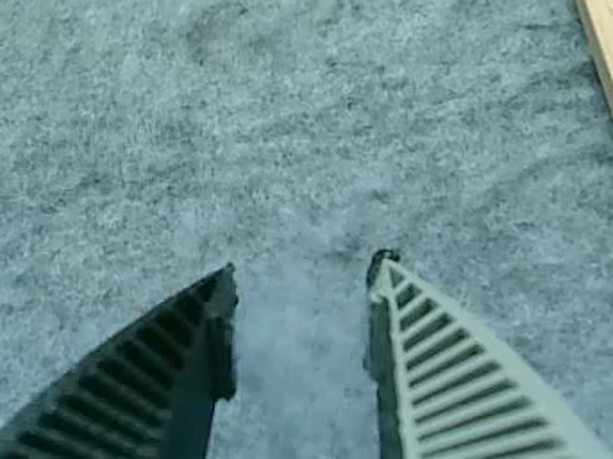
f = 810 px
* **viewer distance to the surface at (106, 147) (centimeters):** 18.3
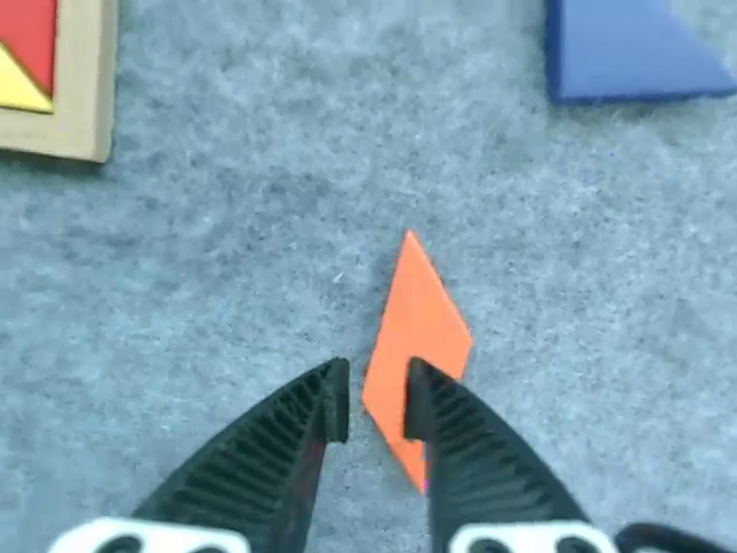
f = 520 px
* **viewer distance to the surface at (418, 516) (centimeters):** 15.7
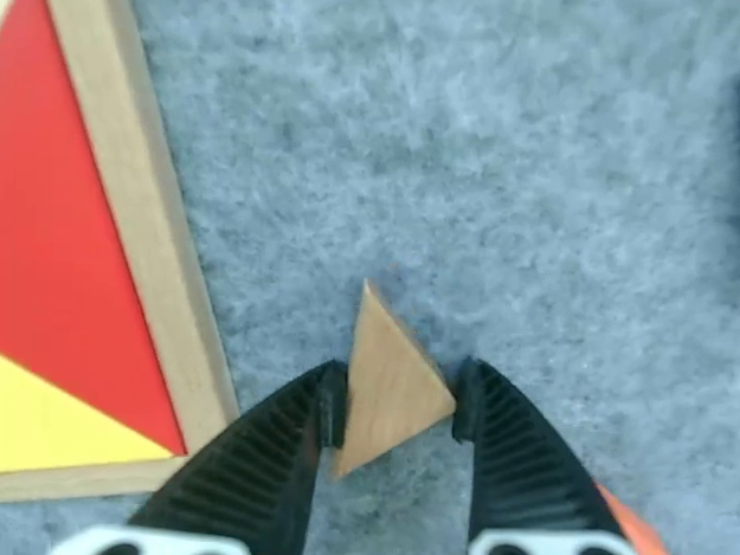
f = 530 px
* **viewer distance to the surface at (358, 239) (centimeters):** 10.7
